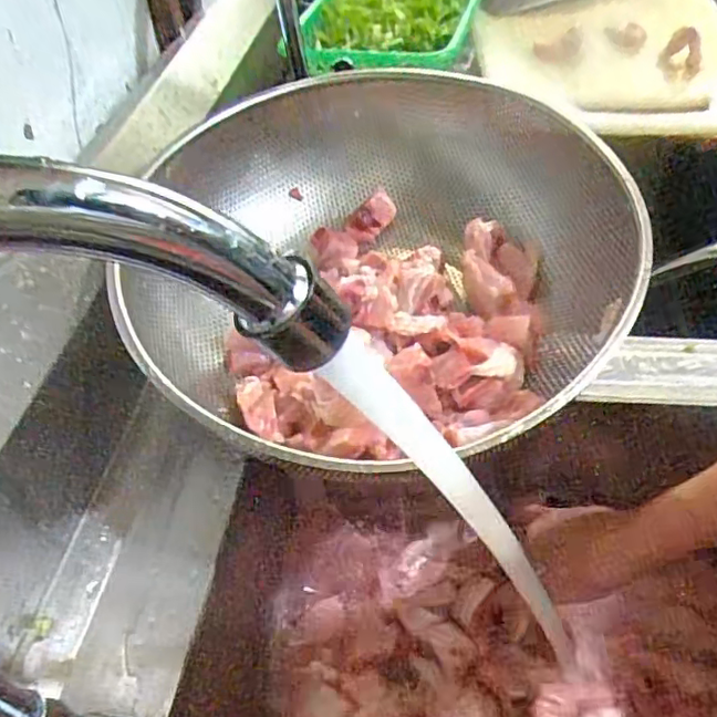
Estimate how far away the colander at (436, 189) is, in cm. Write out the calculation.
Endpoints: (106, 272), (652, 272)
True size ≈ 39.1 cm
Size in the image = 652 − 106 = 546 px
Focal length ≈ 660 px
Depth = focal length × true size / size in the image = 660 × 39.1 / 546 = 47.3 cm
